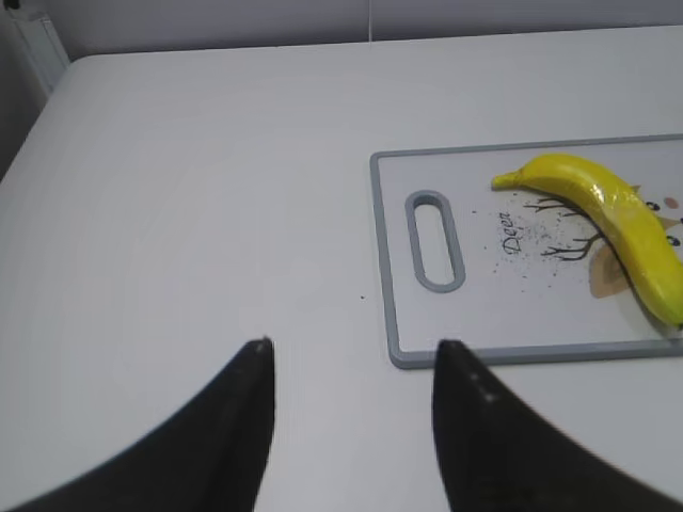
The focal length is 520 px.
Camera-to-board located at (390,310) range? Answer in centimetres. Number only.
40.5
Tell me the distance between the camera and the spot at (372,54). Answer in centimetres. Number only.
64.0
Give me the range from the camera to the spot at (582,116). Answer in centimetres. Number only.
54.5
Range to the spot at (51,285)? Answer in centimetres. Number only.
44.1
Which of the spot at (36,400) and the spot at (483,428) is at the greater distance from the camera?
spot at (36,400)
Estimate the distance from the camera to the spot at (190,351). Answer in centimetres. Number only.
39.5
